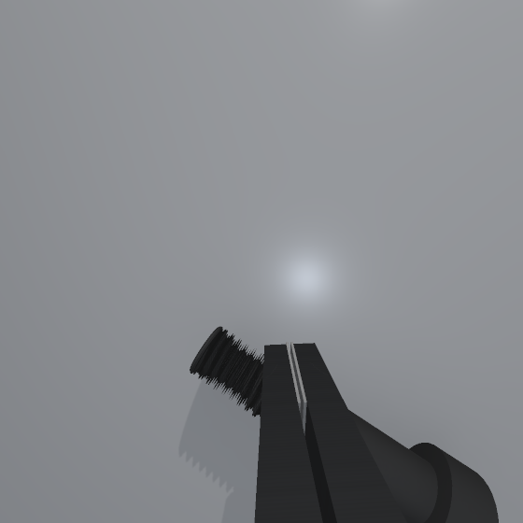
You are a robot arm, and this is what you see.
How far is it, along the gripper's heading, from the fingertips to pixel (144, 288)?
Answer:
about 48 mm
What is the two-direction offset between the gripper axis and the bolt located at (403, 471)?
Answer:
35 mm right, 34 mm down
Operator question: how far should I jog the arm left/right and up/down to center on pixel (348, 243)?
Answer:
28 mm right, 23 mm up
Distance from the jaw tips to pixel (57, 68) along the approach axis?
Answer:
about 95 mm
